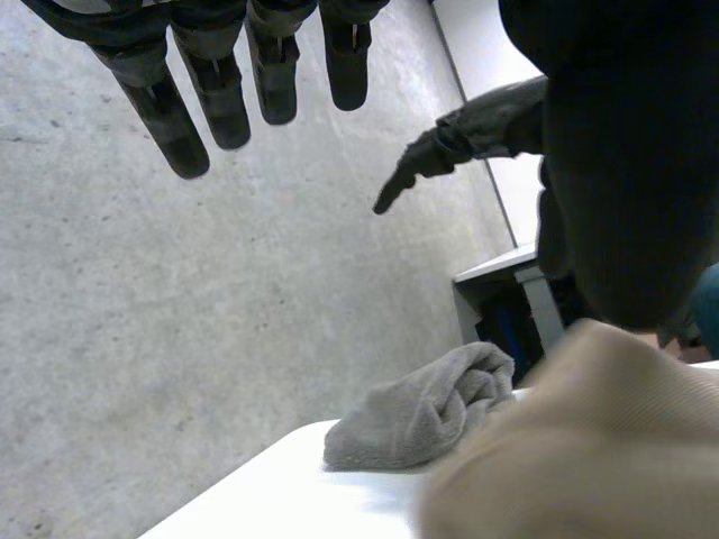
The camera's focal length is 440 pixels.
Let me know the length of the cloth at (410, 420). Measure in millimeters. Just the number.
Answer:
269
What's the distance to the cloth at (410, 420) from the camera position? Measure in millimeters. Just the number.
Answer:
473
